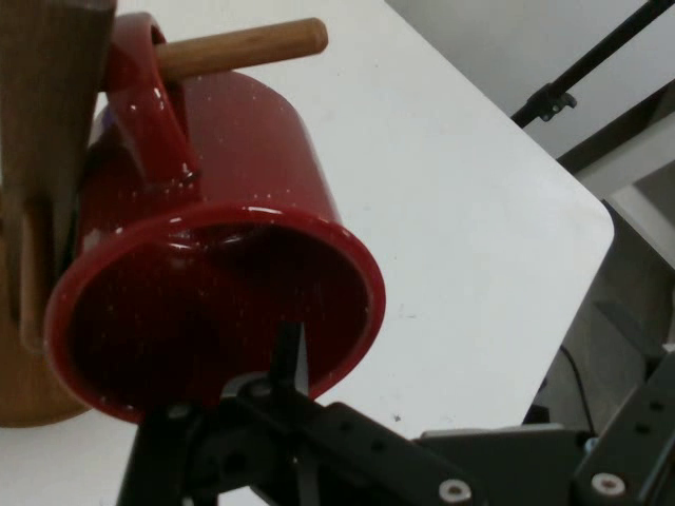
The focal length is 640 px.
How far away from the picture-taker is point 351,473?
105mm

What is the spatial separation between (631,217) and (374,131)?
742 mm

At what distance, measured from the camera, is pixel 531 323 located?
530 millimetres

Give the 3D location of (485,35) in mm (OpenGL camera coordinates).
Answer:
(241, 356, -1051)

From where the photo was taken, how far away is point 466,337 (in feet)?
1.649

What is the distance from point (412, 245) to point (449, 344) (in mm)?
83

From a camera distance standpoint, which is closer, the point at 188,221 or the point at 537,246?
the point at 188,221

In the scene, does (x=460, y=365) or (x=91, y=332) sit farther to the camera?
(x=460, y=365)

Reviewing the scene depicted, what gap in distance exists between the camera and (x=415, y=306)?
1.621 feet

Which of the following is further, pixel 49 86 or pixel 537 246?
pixel 537 246

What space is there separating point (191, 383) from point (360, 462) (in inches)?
5.26

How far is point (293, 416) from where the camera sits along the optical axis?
0.121m

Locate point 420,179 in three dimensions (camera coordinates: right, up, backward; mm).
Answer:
(69, 62, -540)

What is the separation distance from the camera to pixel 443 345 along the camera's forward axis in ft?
1.616

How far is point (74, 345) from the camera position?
188 mm

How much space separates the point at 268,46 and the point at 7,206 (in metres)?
0.116

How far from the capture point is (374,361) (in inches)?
18.38

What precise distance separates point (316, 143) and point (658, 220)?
33.32 inches

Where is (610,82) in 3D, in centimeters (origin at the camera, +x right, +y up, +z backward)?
(42.2, 26.4, -100.0)

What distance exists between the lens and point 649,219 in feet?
3.676

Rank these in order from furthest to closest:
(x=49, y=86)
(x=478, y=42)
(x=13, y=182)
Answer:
(x=478, y=42)
(x=13, y=182)
(x=49, y=86)

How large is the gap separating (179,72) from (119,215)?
0.042 metres

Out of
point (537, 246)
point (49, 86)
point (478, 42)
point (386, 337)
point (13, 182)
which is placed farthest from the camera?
point (478, 42)
